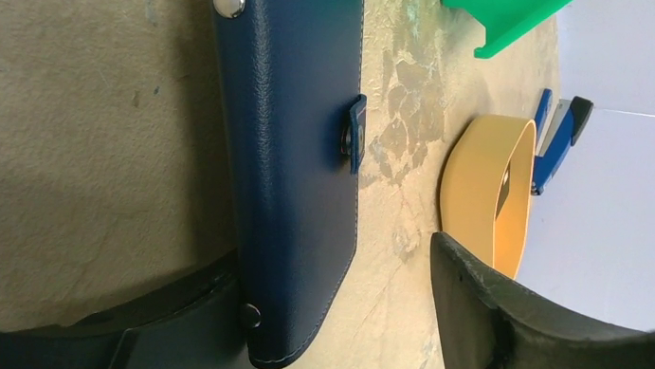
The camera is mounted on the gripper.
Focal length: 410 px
Query: What's the approach distance from the fingertips to the tan tray at (485,188) in inches?
Result: around 3 inches
Query: Exercise: find the lateral displacement from the fingertips to the tan tray at (485,188). (Unit: inches)
Result: 3 inches right
